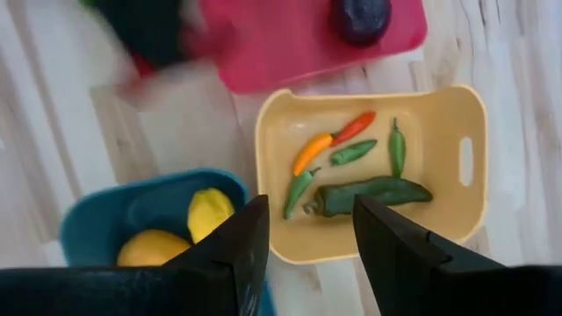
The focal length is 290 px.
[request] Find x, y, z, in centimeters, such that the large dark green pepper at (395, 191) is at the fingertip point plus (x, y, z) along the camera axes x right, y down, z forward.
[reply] (10.4, 1.4, 18.8)
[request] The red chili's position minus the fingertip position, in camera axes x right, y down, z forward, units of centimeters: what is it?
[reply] (7.0, -5.8, 19.2)
